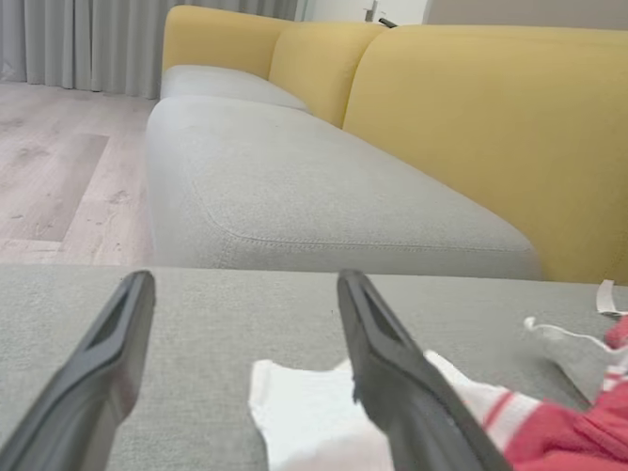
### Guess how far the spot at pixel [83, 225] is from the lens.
approximately 47.8 inches

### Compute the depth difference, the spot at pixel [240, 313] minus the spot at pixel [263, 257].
approximately -9.9 inches

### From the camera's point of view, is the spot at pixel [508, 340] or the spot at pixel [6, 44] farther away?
the spot at pixel [6, 44]

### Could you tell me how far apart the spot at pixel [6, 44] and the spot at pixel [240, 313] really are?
approximately 140.3 inches

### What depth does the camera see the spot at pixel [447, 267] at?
approximately 27.1 inches

